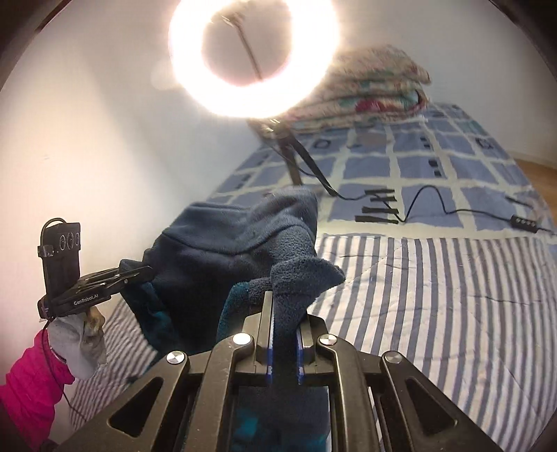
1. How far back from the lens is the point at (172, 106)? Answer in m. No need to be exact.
~0.60 m
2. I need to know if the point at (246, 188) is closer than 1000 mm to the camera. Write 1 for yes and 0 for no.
1
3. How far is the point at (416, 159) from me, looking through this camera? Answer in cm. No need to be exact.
~44 cm
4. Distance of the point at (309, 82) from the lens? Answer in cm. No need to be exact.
~32 cm
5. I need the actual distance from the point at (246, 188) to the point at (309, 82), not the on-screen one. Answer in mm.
~389 mm
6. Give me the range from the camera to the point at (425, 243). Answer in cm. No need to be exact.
~27 cm
